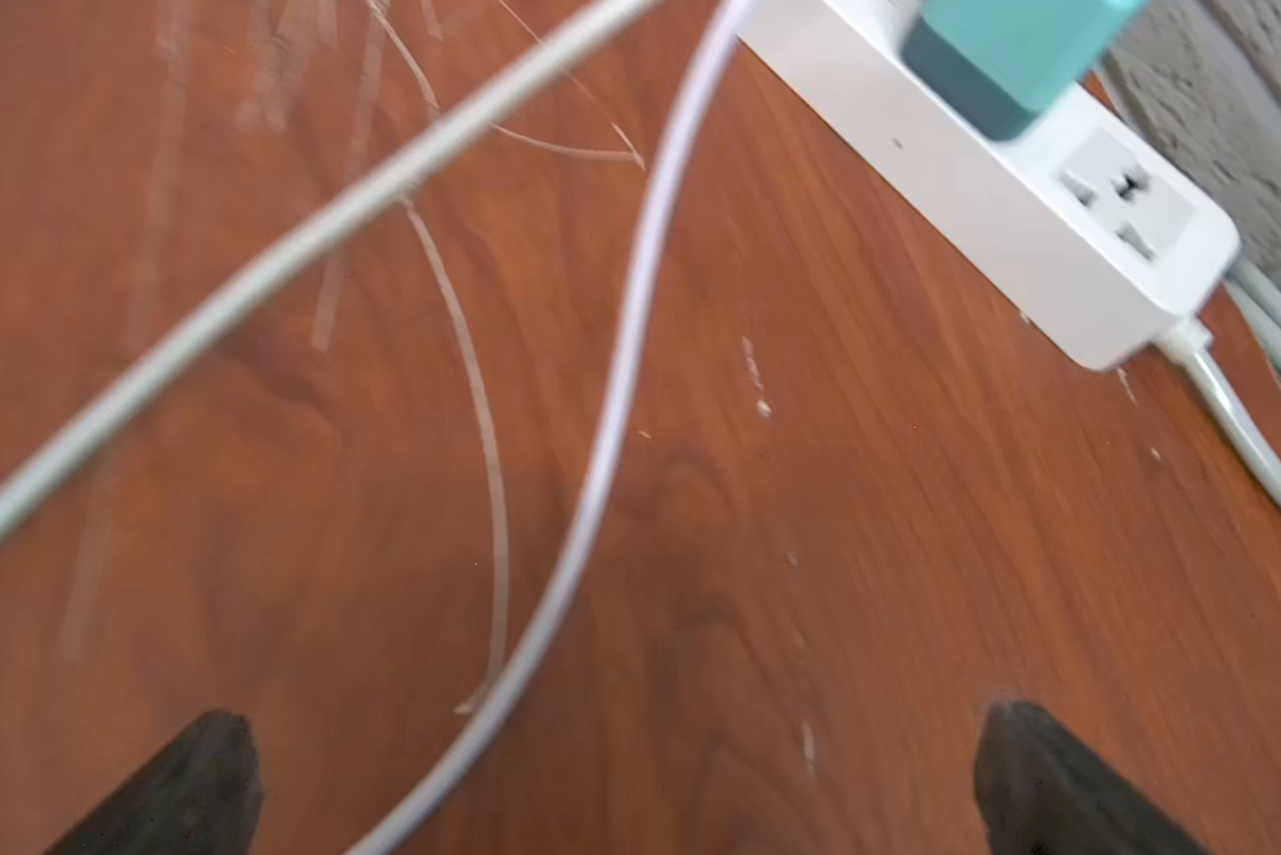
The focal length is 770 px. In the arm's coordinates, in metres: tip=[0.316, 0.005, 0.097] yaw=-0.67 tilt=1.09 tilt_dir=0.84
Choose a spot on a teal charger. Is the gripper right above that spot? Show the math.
Teal charger: at (1025, 8)
Where the gripper would land: (582, 811)
Gap right in the image ≈ 0.099 m
Gap up in the image ≈ 0.158 m
Image right, in the arm's axes = (cos(yaw), sin(yaw)) = (cos(-0.67), sin(-0.67)) = (0.784, -0.621)
Image up, in the arm's axes = (-sin(yaw), cos(yaw)) = (0.621, 0.784)
Move = gap right × image right + gap up × image up = 0.099 × (0.784, -0.621) + 0.158 × (0.621, 0.784) = (0.176, 0.062) m
Target = tip + move = (0.316, 0.005) + (0.176, 0.062) = (0.492, 0.067) m
Length of the move = √(0.176² + 0.062²) = 0.187 m
Lined up (within 0.02 m)? 0.187 ≥ 0.02, so no
